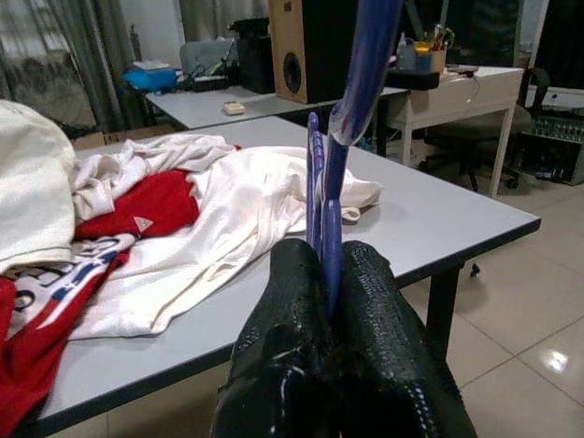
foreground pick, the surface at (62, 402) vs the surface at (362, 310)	the surface at (362, 310)
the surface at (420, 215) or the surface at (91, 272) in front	the surface at (91, 272)
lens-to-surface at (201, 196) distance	19.8 inches
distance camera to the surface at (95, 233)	15.7 inches
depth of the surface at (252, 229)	15.7 inches
